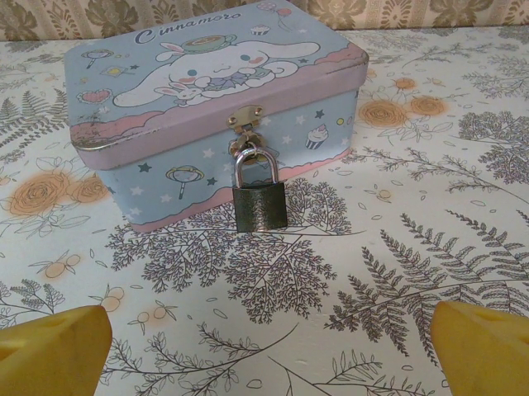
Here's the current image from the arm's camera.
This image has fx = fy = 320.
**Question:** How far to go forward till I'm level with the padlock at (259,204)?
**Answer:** Approx. 10.6 centimeters.

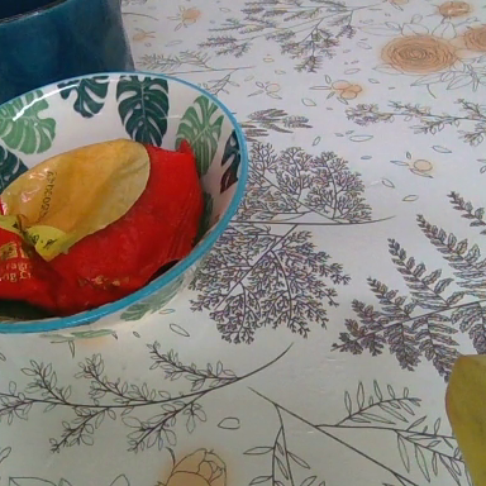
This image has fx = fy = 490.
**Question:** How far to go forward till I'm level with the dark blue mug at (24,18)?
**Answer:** Approx. 13.4 centimeters.

